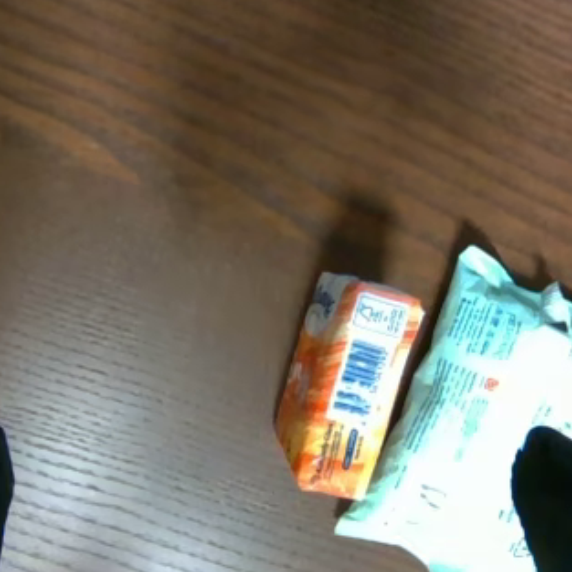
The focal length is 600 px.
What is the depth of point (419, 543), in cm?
24.4
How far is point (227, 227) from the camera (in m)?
0.250
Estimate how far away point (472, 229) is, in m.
0.261
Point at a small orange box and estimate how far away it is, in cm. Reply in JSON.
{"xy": [348, 386], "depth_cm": 20.3}
